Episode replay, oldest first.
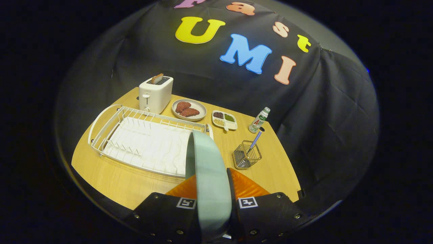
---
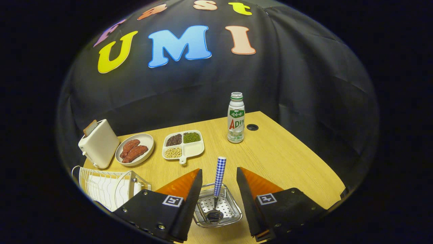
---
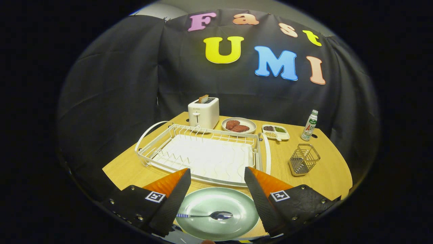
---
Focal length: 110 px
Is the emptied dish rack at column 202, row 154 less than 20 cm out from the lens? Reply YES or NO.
NO
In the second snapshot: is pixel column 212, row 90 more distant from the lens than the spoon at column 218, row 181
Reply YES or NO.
YES
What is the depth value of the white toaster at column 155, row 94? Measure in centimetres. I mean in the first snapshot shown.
about 40 cm
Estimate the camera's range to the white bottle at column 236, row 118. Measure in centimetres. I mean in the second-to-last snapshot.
about 32 cm
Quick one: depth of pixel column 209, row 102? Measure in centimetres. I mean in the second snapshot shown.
about 62 cm
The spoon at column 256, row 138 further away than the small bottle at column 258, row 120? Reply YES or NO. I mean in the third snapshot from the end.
NO
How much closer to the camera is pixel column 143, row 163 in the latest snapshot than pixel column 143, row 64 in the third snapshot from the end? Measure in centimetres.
20 cm
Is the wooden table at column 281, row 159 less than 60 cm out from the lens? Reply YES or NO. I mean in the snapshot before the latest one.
YES
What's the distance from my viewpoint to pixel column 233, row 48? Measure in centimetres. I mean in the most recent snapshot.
about 64 cm
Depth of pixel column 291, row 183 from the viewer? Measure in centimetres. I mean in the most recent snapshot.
about 25 cm
